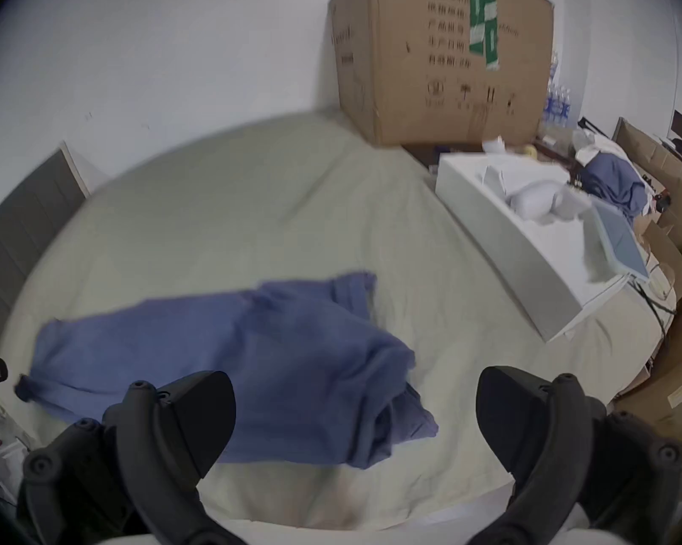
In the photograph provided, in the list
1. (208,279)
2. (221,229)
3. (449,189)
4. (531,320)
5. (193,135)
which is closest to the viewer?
(531,320)

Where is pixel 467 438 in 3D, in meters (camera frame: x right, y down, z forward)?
(0.096, 0.131, 0.142)

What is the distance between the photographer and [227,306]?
0.767 ft

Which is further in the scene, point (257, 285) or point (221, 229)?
point (221, 229)

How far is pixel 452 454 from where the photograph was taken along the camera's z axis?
13.7 centimetres

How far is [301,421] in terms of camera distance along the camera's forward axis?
15.7 centimetres

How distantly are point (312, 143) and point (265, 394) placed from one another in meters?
0.570

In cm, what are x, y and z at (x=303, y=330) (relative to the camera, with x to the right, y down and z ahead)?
(-3.3, 5.0, 20.5)

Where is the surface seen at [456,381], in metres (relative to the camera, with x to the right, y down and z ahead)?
(0.097, 0.094, 0.176)

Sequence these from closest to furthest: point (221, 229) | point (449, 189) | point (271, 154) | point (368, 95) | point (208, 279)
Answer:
point (208, 279) → point (449, 189) → point (221, 229) → point (368, 95) → point (271, 154)

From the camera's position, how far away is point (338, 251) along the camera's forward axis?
28.9 centimetres

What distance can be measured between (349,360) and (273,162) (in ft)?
1.557

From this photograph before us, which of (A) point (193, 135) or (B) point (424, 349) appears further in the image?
(A) point (193, 135)

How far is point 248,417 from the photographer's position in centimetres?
16.4

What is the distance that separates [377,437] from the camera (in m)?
0.147

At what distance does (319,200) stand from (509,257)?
27.7 centimetres

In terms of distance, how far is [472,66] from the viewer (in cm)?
35.7

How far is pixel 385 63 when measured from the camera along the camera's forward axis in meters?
0.363

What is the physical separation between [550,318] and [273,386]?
0.866 feet

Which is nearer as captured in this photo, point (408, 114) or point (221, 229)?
point (221, 229)

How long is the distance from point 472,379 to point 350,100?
2.675 feet

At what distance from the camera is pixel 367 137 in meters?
0.541

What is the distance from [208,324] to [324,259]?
14.9cm
